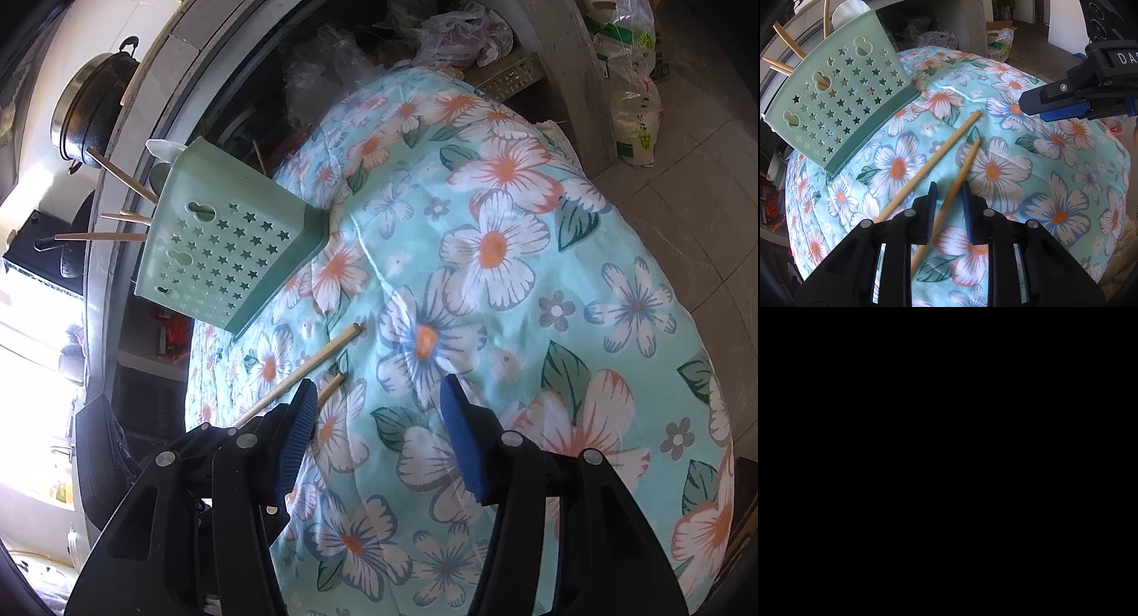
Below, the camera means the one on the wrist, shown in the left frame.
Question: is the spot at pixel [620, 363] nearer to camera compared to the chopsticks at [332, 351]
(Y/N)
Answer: Y

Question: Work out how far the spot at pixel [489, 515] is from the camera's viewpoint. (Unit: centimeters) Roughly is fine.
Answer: 10 centimeters.

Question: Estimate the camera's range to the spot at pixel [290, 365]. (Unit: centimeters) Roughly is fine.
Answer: Roughly 22 centimeters from the viewpoint.

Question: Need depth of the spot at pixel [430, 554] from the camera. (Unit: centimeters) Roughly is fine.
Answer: The camera is 10 centimeters from the spot at pixel [430, 554].

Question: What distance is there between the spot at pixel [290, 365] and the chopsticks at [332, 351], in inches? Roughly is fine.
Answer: Somewhere around 2 inches.

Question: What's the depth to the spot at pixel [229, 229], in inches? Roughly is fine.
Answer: Somewhere near 8 inches.

